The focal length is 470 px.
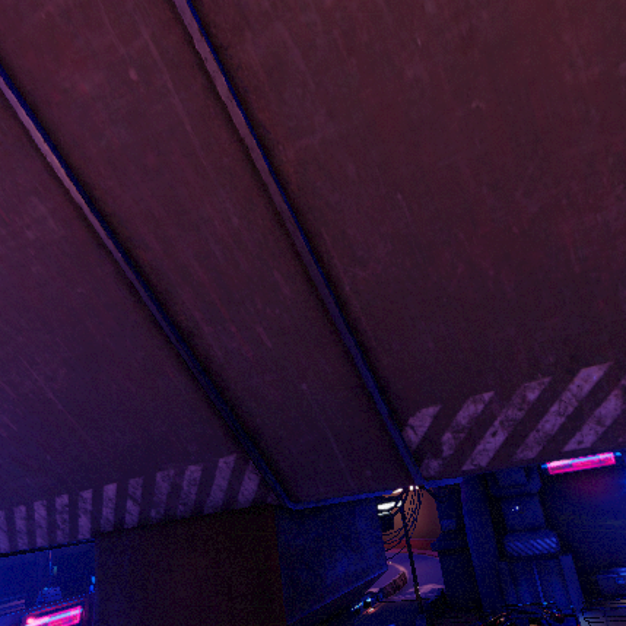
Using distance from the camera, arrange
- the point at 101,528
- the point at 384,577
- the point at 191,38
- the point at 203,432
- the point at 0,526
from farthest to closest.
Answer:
1. the point at 384,577
2. the point at 0,526
3. the point at 101,528
4. the point at 203,432
5. the point at 191,38

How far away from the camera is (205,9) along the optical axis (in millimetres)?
2925

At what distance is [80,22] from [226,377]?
2.68 m

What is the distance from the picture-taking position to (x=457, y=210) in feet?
10.0

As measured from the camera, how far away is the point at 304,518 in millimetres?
5222

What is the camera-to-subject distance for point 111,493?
17.7 feet

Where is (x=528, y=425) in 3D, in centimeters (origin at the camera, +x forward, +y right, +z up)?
(363, 174, -91)

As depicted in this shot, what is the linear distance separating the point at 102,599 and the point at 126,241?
14.8 ft

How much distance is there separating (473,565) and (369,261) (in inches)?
1140

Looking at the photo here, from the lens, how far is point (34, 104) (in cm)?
346

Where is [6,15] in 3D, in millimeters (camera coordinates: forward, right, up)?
(3236, -1949, 1884)

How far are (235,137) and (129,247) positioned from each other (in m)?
1.28

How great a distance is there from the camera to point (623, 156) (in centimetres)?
269

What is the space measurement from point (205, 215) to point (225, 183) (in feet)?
0.98

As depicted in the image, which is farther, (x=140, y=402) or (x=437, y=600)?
(x=437, y=600)

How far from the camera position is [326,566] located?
5.30 m

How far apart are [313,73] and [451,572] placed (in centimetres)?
3259

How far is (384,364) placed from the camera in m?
3.70

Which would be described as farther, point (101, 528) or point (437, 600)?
point (437, 600)

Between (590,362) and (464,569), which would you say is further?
(464,569)

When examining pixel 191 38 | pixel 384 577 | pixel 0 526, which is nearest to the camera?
pixel 191 38

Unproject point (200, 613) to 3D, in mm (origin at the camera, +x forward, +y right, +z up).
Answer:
(4822, -1200, -3233)

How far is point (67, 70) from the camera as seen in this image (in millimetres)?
3294
